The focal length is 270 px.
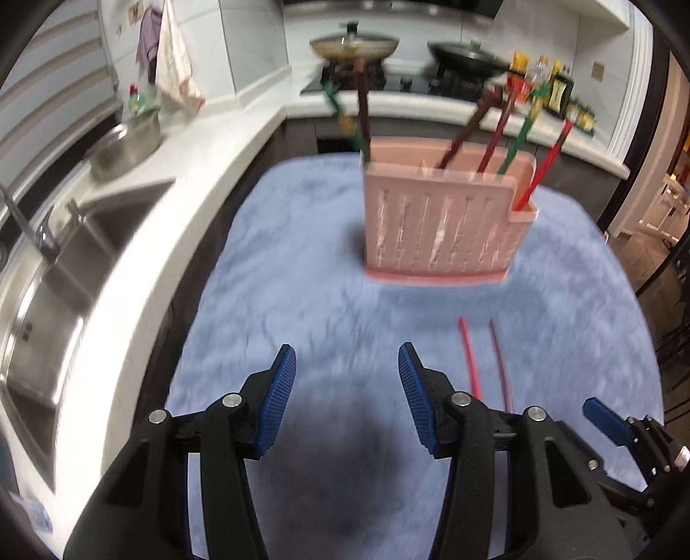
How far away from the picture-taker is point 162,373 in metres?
0.26

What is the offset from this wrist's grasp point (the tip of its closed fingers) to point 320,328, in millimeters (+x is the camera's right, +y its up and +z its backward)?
(-26, -16, -140)

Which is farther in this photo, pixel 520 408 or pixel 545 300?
pixel 545 300

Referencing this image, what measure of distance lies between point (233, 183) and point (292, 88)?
1.895 feet

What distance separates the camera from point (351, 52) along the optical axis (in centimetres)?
61.3

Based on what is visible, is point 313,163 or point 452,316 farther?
point 313,163

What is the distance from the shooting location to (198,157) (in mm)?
448

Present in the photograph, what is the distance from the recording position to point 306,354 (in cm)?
25.5

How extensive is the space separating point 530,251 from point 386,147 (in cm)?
25.7

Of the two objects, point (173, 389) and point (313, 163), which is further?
point (313, 163)

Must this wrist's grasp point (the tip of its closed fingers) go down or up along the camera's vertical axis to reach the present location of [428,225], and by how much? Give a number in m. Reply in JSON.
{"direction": "up", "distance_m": 0.086}

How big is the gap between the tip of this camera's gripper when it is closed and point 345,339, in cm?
13.4

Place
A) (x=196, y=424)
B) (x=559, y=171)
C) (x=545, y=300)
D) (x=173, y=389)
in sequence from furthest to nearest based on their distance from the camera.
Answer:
1. (x=559, y=171)
2. (x=545, y=300)
3. (x=173, y=389)
4. (x=196, y=424)

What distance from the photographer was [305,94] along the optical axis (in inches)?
26.19

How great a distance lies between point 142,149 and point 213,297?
0.53m

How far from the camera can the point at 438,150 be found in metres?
0.23

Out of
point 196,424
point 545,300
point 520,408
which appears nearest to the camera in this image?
point 196,424

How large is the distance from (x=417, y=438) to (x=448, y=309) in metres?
0.14

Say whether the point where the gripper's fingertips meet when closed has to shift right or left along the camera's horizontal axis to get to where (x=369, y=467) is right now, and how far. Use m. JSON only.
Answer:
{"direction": "right", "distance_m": 0.021}

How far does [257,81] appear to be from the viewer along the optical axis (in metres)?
0.69

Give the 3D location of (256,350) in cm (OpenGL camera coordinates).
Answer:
(-9.3, -7.3, -25.9)

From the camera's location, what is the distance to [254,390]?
81 millimetres

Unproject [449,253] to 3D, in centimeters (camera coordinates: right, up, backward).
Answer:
(10.9, 2.7, -26.3)

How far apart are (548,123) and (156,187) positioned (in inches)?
47.70

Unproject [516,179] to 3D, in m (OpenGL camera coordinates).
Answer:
(0.192, 0.113, -0.238)

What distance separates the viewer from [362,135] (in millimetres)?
178

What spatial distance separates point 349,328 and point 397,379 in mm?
72
